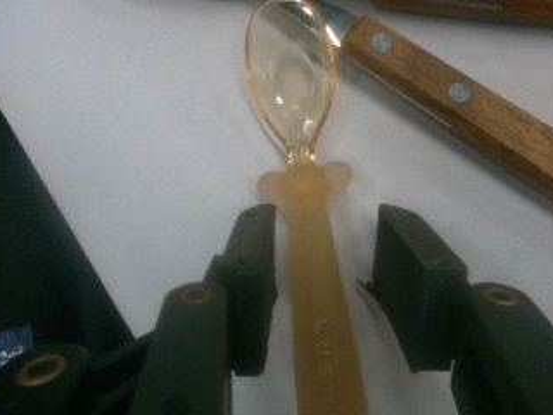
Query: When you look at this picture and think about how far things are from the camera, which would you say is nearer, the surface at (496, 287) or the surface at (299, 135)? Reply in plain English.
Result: Looks like the surface at (496, 287).
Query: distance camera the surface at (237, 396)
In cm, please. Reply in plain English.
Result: That's 11 cm.
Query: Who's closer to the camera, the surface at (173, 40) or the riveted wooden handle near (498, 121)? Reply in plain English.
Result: The riveted wooden handle near (498, 121).
